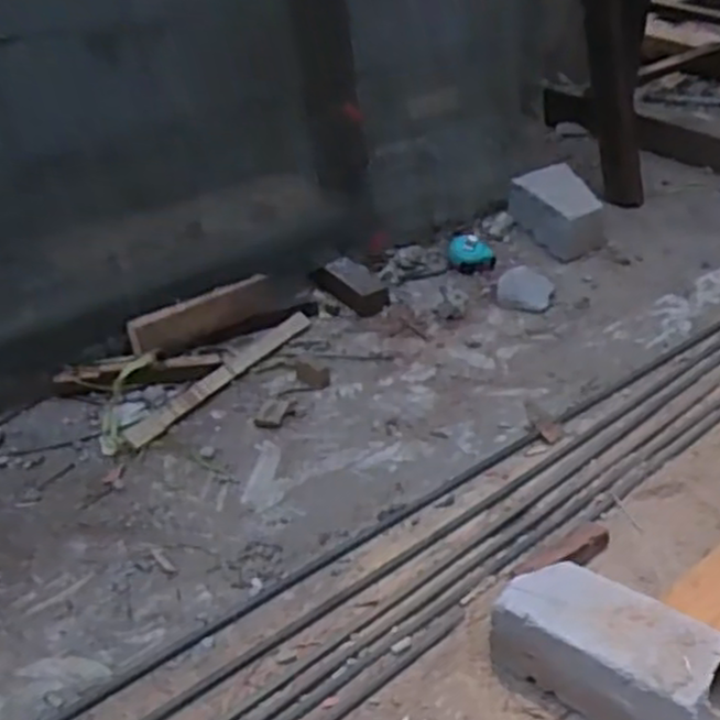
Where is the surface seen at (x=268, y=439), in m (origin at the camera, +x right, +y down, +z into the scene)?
(-0.132, 0.117, 1.199)

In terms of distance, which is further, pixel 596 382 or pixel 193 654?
pixel 596 382

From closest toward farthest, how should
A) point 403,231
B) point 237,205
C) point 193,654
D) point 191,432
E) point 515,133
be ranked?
1. point 193,654
2. point 191,432
3. point 403,231
4. point 237,205
5. point 515,133

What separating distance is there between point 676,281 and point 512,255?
31.5cm

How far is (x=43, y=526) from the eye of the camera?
107.5 cm

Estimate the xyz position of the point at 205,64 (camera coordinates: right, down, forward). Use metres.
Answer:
(-0.318, -0.608, 1.777)

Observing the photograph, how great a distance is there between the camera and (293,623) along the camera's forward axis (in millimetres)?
914

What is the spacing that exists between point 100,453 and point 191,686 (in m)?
0.444

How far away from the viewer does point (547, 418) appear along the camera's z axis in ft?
4.001

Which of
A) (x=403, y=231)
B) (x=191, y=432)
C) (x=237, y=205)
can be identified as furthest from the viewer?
(x=237, y=205)

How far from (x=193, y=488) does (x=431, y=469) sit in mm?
325

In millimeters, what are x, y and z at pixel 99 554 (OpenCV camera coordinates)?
(-326, 245, 1038)

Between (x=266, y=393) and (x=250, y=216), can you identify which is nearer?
(x=266, y=393)

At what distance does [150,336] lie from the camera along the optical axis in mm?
1327

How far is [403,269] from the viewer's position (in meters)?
1.630

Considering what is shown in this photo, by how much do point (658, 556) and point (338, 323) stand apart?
0.712 meters

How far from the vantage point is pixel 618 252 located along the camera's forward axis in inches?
65.59

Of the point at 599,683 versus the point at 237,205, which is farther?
the point at 237,205

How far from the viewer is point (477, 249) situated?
5.248 feet

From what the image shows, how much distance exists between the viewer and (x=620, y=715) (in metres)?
0.764

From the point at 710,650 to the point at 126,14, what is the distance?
155.1 centimetres

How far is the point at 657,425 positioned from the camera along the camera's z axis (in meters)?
1.190

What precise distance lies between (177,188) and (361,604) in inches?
43.93
